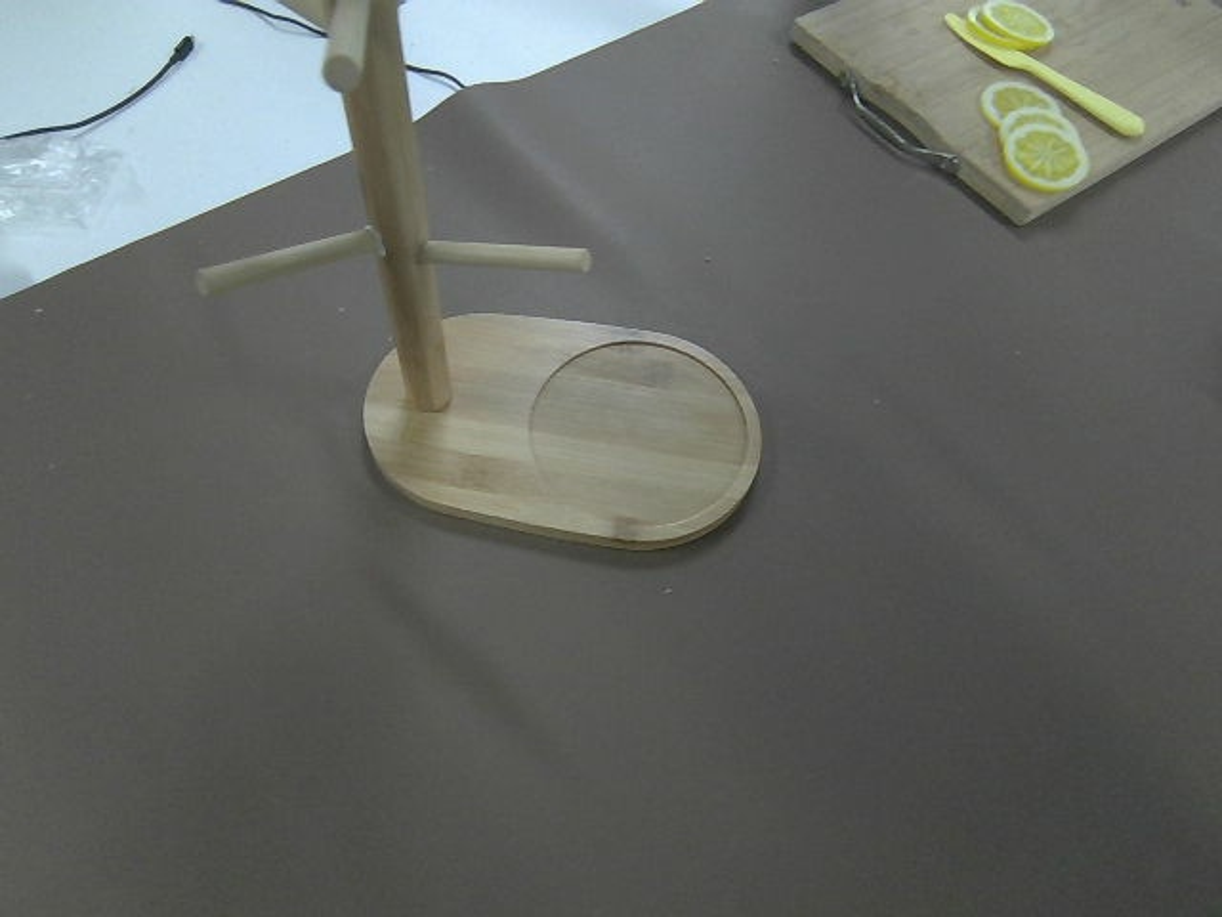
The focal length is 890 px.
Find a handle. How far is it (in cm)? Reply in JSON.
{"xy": [1100, 106], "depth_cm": 63.5}
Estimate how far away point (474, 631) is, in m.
0.431
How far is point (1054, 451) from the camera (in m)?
0.507
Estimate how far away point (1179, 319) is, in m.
0.566
